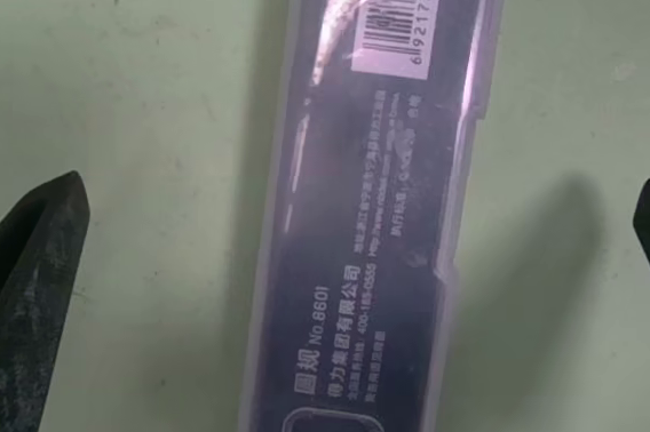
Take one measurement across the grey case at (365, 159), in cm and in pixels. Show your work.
Real size ~ 3.4 cm
Opposite edges: (275, 146), (468, 174)
Size in the image = sqrt((468 - 275)**2 + (174 - 146)**2) = 195 px
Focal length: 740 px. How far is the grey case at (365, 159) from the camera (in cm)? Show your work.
Distance = focal length * real size / size in the image = 740 * 3.4 / 195 = 12.9 cm
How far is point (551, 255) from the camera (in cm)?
14.2
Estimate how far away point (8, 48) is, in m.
0.143
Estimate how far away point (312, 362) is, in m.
0.134
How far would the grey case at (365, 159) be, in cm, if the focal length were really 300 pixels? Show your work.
Distance = focal length * real size / size in the image = 300 * 3.4 / 195 = 5.2 cm
